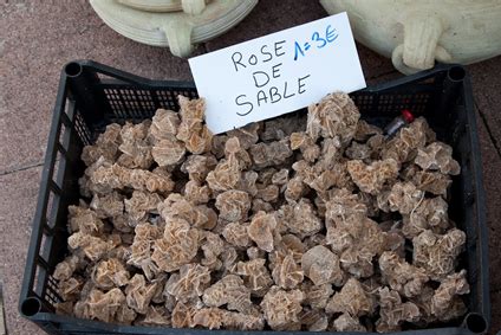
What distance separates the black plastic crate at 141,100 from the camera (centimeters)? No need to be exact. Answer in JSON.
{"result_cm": 146}
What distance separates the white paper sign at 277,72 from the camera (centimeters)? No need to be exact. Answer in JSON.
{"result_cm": 141}
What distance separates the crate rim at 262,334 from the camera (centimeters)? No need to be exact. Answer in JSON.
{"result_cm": 127}
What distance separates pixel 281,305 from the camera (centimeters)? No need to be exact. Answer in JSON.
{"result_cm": 128}
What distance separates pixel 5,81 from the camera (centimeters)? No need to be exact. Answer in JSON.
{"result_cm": 160}
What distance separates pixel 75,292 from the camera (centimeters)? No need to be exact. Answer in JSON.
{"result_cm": 135}
